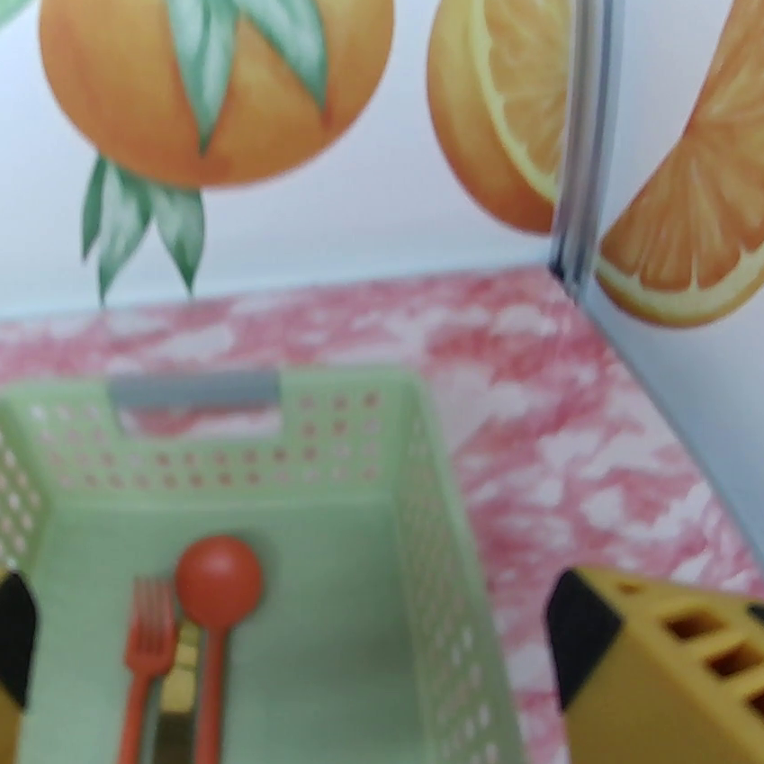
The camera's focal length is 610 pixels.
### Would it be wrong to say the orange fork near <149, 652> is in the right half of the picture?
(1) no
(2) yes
(2)

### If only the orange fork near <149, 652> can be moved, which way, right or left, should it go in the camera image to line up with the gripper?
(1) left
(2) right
(2)

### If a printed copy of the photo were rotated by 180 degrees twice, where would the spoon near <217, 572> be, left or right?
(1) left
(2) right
(1)

